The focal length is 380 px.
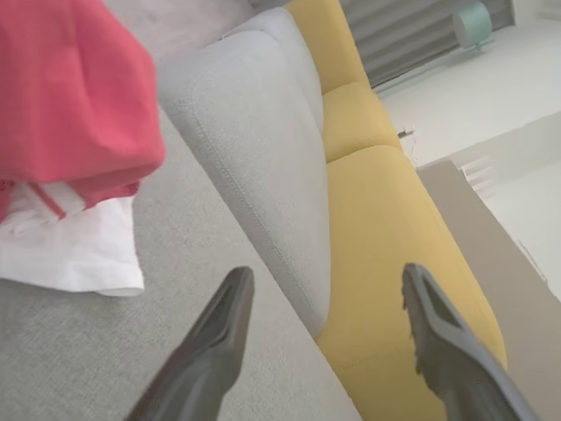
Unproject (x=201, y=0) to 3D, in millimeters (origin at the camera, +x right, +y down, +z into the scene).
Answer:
(-396, -1072, 2087)

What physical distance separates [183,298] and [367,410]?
68.9 cm

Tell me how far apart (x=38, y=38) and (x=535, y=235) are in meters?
1.849

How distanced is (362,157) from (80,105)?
4.939 ft

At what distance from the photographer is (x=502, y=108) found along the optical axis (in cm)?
205.6

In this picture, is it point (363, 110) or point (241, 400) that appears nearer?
point (241, 400)

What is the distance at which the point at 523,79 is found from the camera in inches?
88.77

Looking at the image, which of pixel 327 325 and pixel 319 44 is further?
pixel 319 44

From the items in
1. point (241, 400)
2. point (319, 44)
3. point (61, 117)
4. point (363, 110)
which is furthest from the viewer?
point (319, 44)

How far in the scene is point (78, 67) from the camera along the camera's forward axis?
0.495 ft

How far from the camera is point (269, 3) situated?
11.167 ft

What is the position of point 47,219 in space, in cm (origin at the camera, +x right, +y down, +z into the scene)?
(-11.2, 0.5, 19.6)

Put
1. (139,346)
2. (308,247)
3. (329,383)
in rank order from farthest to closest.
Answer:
(308,247), (329,383), (139,346)

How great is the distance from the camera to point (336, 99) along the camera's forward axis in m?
2.455

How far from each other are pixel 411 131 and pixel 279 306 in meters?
2.189

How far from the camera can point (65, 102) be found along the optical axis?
0.143 m

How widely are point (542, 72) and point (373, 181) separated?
1706 millimetres

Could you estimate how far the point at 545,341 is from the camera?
2.922 ft

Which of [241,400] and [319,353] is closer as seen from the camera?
[241,400]

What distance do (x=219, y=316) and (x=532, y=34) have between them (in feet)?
12.254

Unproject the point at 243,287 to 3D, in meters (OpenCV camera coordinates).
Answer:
(-0.009, 0.019, 0.095)

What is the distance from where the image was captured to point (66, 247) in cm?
20.9

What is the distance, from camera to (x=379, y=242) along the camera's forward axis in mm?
1038
